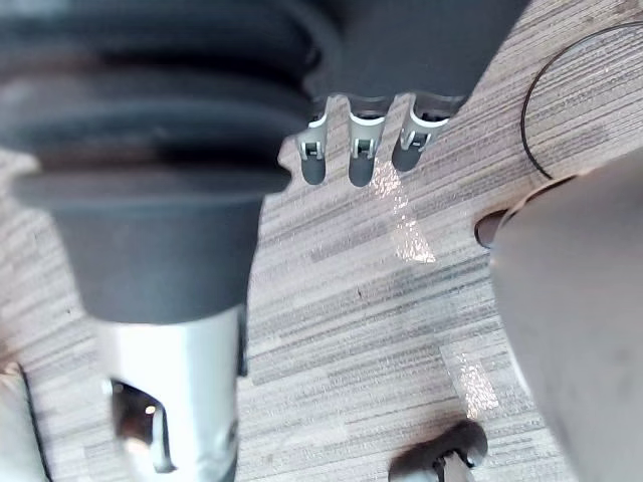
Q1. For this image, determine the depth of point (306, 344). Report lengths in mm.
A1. I'd estimate 613 mm.

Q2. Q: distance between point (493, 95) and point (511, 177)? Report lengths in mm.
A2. They're about 145 mm apart.

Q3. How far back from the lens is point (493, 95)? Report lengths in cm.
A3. Its depth is about 51.2 cm.

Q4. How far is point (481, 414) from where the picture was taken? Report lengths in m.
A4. Around 0.516 m.

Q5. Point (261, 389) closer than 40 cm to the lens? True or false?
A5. False.

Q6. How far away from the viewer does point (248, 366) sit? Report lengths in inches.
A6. Roughly 25.9 in.

